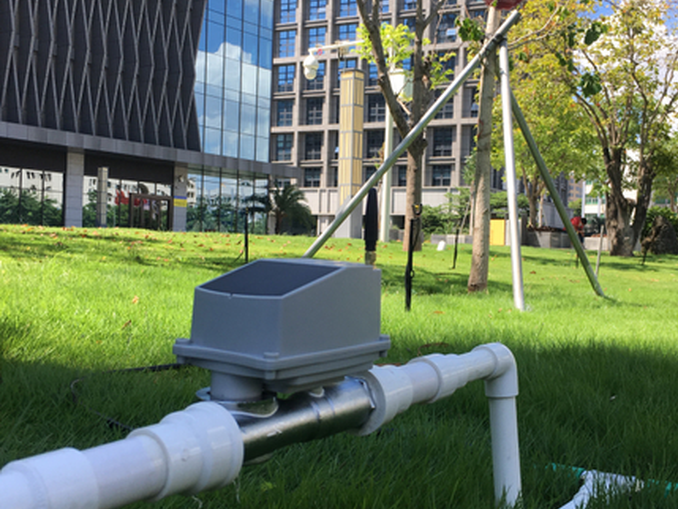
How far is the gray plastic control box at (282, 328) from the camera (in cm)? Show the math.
Edge pixels: (173, 345), (380, 316)
Physical size ≈ 33.1 cm
Size in the image = √((380 - 173)² + (345 - 316)²) = 209 px
Focal length ≈ 680 px
Depth = focal length × physical size / size in the image = 680 × 33.1 / 209 = 107.7 cm
